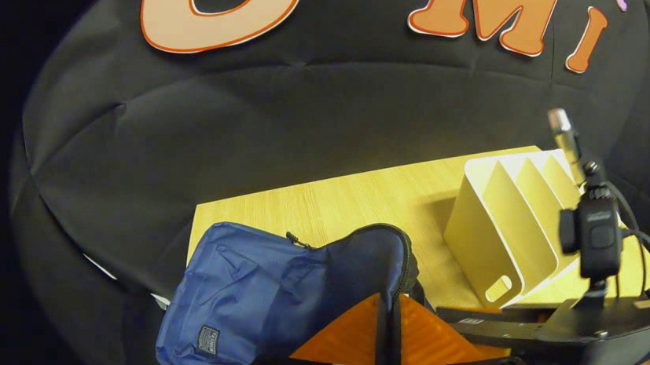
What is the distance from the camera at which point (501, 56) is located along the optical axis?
373mm

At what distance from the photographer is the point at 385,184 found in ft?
1.973

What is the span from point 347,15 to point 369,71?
0.419 ft

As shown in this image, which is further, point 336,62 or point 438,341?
point 336,62

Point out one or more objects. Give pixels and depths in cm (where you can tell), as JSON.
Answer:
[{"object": "cream plastic bookshelf", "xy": [509, 238]}, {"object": "blue fabric schoolbag", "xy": [250, 293], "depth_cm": 33.1}]

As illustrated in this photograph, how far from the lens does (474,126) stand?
54.4 centimetres

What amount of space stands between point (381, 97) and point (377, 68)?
0.072 meters

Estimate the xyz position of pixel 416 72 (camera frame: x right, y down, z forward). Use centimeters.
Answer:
(15.8, -23.9, 40.9)

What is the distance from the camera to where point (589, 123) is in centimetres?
59.1

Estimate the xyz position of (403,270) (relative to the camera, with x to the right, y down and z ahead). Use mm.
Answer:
(47, 63, 142)

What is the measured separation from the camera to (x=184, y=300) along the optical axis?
30.0cm

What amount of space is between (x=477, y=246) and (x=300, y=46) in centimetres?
47.5

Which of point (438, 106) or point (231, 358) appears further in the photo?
point (438, 106)

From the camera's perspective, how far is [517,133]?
0.589m

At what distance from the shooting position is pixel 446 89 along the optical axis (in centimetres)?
44.6

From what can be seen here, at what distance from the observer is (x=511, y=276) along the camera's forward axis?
0.847 feet

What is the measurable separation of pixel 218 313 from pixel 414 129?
55.7 centimetres

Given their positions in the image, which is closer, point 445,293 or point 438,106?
point 445,293
